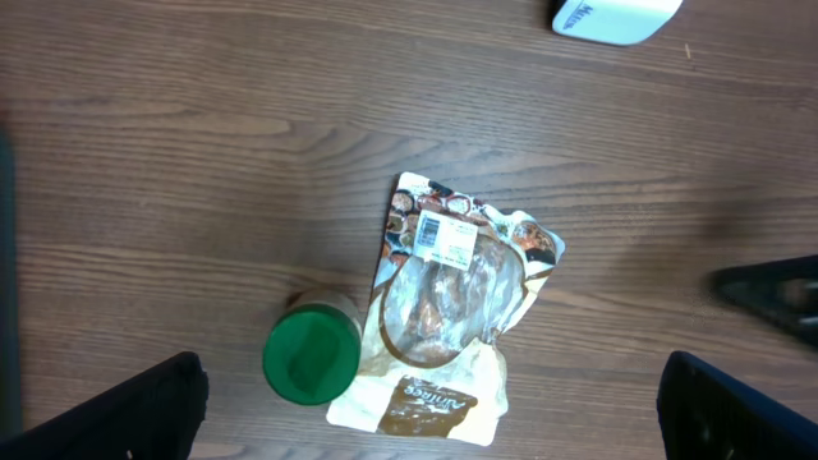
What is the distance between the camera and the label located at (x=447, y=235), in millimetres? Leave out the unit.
343
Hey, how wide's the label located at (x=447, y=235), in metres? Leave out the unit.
0.048
